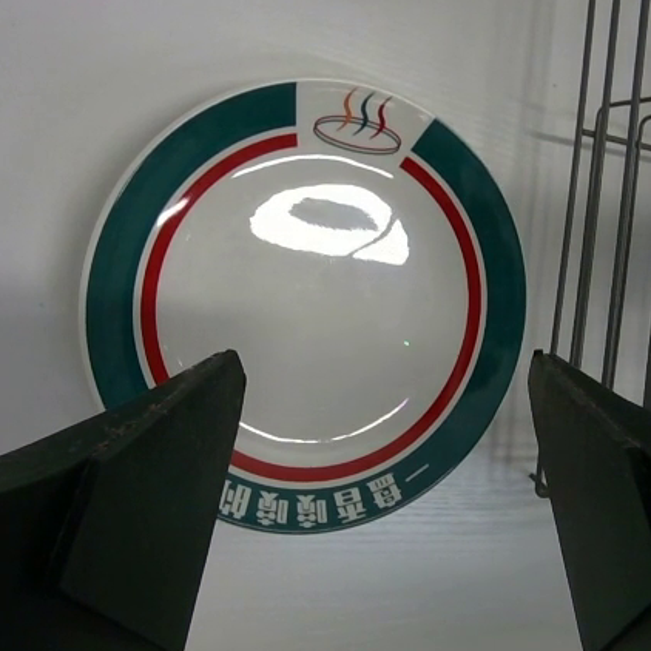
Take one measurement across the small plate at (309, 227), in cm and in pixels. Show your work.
Real span ≈ 20.0 cm
Edges: (149, 146), (469, 449)
Span in pixels = sqrt((469 - 149)^2 + (449 - 146)^2) = 441 px
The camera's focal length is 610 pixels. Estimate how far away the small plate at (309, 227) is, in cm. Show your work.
Distance = focal length * real span / span in pixels = 610 * 20.0 / 441 = 27.7 cm
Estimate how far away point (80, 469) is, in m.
0.078
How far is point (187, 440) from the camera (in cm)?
11.2
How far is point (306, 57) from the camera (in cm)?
27.2
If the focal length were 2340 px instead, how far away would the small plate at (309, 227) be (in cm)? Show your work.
Distance = focal length * real span / span in pixels = 2340 * 20.0 / 441 = 106.1 cm
